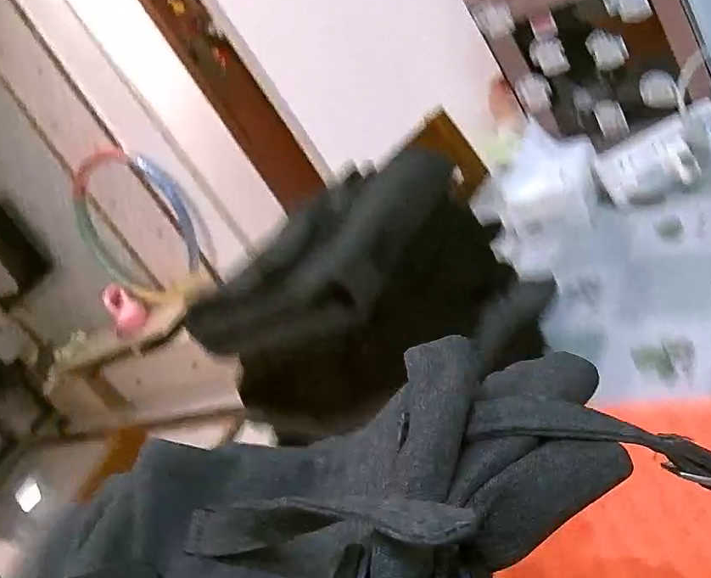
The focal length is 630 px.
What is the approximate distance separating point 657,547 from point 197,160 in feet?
8.98

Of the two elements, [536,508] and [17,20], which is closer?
[536,508]

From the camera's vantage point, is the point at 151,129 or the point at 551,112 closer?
the point at 551,112

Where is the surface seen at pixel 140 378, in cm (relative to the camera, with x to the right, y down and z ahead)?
(-122.2, 46.6, 342.0)

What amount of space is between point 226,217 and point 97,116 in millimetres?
830

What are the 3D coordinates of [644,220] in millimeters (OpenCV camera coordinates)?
(319, -87, 657)

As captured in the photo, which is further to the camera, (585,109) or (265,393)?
(585,109)

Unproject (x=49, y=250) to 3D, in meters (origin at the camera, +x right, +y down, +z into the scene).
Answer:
(-1.933, -0.311, 3.695)

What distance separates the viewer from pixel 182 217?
2.93 meters

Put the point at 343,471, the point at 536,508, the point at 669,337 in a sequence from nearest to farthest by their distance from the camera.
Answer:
the point at 536,508 → the point at 343,471 → the point at 669,337

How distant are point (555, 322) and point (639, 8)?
0.44 meters

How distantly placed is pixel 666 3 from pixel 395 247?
0.51 metres

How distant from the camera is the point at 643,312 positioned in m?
0.53

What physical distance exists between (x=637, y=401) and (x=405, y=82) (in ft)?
2.88

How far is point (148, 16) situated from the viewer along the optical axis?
2761 mm

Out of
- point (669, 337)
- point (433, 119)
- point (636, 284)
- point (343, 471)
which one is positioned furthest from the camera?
point (433, 119)

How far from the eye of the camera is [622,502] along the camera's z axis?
1.230 ft

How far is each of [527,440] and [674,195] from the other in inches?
24.95

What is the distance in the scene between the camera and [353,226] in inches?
20.31

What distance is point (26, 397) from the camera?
4468 millimetres

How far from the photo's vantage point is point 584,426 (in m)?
0.14

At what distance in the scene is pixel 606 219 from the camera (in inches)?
27.68

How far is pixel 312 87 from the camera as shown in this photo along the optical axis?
1271 mm
